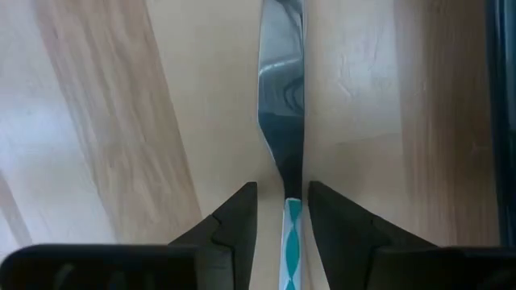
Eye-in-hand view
1. Do the gripper's fingertips sit within 7.4 cm of the teal-and-white handle seen at <291, 269>, measured in a straight line? Yes or no?
yes
2. Ignoring left and right, is the teal-and-white handle seen at <291, 269> up or down from the knife seen at <282, 31> in the picture?
down
